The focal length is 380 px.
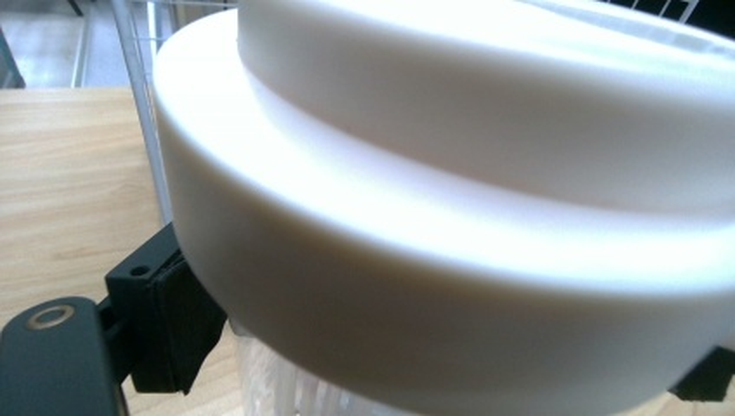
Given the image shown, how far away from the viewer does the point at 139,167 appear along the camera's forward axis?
0.967 feet

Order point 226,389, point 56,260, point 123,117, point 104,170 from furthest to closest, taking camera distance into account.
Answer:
point 123,117
point 104,170
point 56,260
point 226,389

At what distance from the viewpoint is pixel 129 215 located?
25.3 cm

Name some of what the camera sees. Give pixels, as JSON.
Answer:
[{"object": "white lid", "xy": [451, 174]}]

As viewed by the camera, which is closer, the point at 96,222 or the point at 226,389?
the point at 226,389

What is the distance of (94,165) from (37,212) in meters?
0.06

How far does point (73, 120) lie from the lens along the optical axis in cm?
33.2

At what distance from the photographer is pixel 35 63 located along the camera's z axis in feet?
6.01

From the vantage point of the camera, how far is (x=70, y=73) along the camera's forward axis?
181.6 centimetres

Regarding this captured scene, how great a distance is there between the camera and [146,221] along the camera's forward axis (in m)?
0.25

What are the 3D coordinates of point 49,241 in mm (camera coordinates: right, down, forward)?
(-193, 20, 226)

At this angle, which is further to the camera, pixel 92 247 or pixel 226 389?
pixel 92 247

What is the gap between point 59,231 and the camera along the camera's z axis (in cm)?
23.3

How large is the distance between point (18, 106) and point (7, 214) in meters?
0.16

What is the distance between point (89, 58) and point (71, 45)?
20.6 centimetres

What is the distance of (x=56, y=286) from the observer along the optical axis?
20.3 centimetres

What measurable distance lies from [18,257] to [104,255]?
0.04 m

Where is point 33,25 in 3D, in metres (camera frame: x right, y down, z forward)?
(-1.969, -1.081, 2.209)
